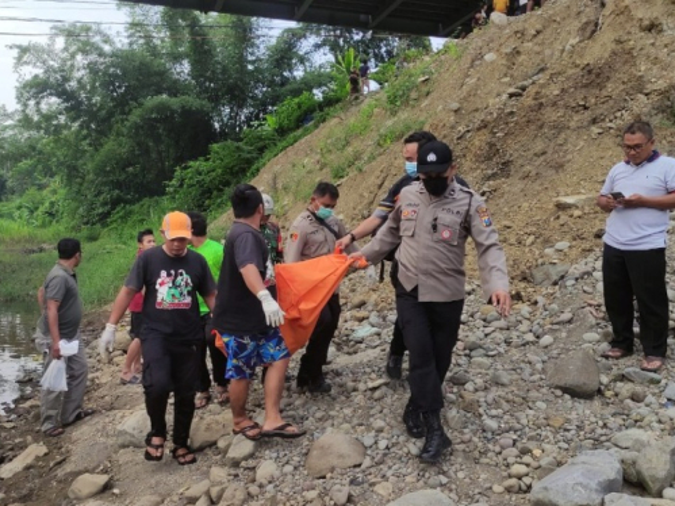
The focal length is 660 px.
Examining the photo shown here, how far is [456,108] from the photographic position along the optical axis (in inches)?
402

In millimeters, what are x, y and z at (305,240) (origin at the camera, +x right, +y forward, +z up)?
(-243, 4963, 96)

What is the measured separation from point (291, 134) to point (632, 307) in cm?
1558

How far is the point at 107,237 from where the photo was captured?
24.6 meters

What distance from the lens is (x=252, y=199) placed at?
4237mm

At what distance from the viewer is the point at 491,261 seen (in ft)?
12.7

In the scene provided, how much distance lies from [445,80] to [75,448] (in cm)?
882

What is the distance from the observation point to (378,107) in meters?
13.8

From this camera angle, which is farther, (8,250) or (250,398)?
(8,250)

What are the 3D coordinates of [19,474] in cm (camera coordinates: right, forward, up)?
(-264, 543, -184)

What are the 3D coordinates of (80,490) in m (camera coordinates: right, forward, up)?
(-1.78, 4.55, -1.65)

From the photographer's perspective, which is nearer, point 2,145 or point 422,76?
point 422,76

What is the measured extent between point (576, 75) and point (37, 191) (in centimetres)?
4085

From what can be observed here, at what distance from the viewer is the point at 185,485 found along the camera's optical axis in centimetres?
429

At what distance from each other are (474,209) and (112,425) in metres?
3.77

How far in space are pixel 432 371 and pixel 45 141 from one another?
28.0 metres

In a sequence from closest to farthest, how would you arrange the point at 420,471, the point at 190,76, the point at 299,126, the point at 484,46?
the point at 420,471 < the point at 484,46 < the point at 299,126 < the point at 190,76

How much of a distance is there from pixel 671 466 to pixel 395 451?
149 cm

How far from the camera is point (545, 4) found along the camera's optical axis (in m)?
11.4

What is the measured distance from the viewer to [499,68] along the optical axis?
34.2ft

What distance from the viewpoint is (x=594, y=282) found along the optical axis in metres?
6.03

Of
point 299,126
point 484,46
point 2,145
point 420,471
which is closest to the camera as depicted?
point 420,471
